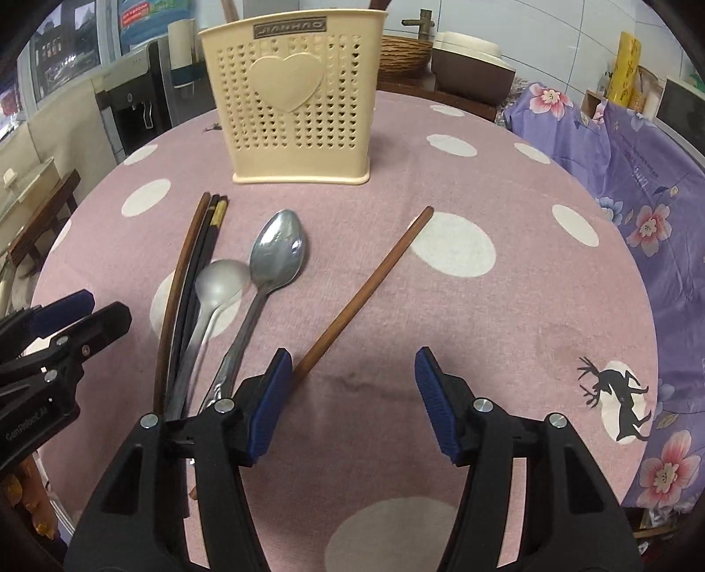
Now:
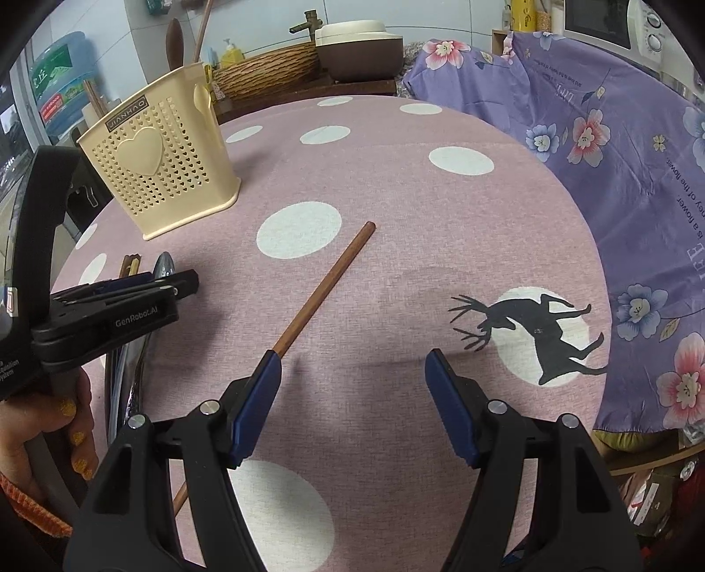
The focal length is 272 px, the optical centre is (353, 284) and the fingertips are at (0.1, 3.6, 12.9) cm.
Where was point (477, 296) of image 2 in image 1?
[593, 361]
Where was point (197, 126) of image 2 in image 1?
[368, 82]
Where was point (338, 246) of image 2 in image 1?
[496, 278]
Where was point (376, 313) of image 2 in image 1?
[533, 359]
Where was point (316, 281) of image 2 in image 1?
[481, 310]
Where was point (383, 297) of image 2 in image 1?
[537, 344]
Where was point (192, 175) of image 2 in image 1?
[337, 133]
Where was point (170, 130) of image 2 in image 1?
[339, 71]
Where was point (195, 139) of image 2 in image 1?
[362, 95]
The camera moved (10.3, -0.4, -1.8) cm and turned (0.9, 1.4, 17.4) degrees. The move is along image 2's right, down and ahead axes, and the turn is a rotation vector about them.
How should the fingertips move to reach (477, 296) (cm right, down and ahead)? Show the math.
In image 1: (593, 361)
Lens distortion: too large to triangulate
Depth ~ 15.3 cm
Right of the camera ~ 7.6 cm
Down from the camera ~ 0.8 cm
Offset = (right, down, depth) - fingertips = (7.6, 0.8, 15.3) - (0.1, 3.6, 12.9) = (7.5, -2.8, 2.4) cm
Is that point where the fingertips would close? no
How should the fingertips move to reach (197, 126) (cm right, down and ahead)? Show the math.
In image 1: (368, 82)
Lens distortion: too large to triangulate
Depth ~ 18.1 cm
Right of the camera ~ -13.8 cm
Down from the camera ~ -14.0 cm
Offset = (right, down, depth) - fingertips = (-13.8, -14.0, 18.1) - (0.1, 3.6, 12.9) = (-13.9, -17.6, 5.2) cm
Is that point where the fingertips would close? no
